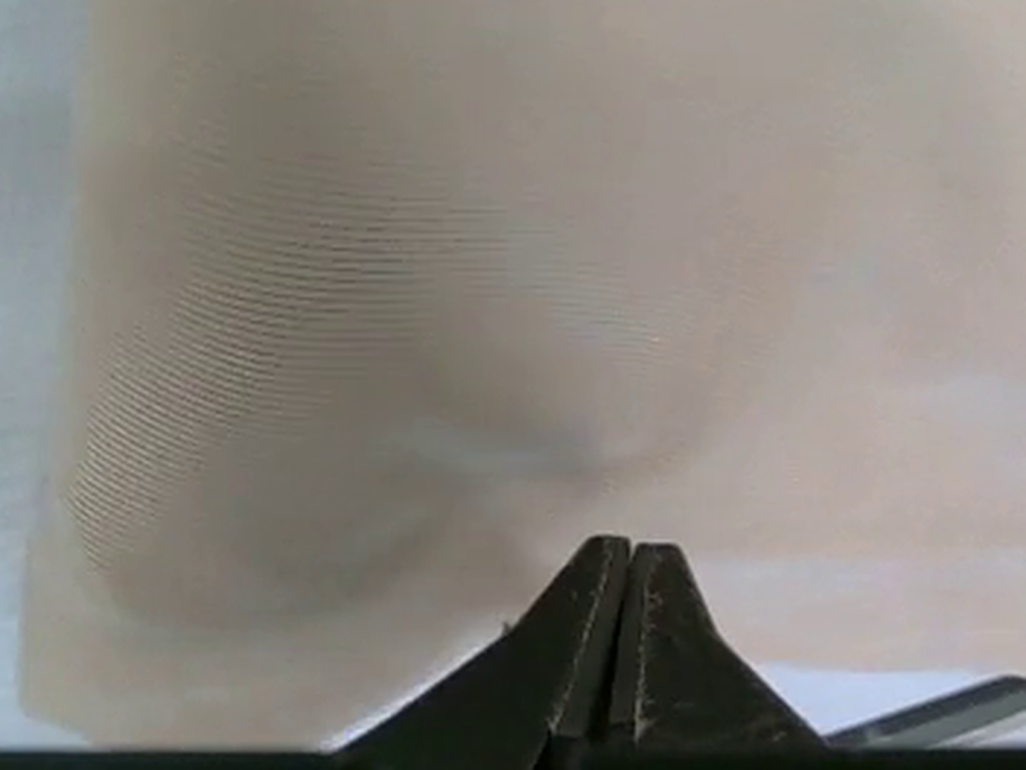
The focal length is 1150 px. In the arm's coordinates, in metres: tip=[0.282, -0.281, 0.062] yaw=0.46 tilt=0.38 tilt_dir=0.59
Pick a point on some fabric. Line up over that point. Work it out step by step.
Fabric: pixel (1001, 185)
Spot straight below the gripper: (549, 380)
Offset right in the image ≈ 0.071 m
Offset up in the image ≈ 0.021 m
Image right, in the arm's axes = (cos(yaw), sin(yaw)) = (cos(0.46), sin(0.46)) = (0.896, 0.444)
Image up, in the arm's axes = (-sin(yaw), cos(yaw)) = (-0.444, 0.896)
Move = offset right * image right + offset up * image up = 0.071 * (0.896, 0.444) + 0.021 * (-0.444, 0.896) = (0.054, 0.050) m
Goal = tip + move = (0.282, -0.281) + (0.054, 0.050) = (0.336, -0.231) m
Length of the move = sqrt(0.054^2 + 0.050^2) = 0.074 m
Lined up to begin with (within 0.02 m)? 0.074 >= 0.02, so no
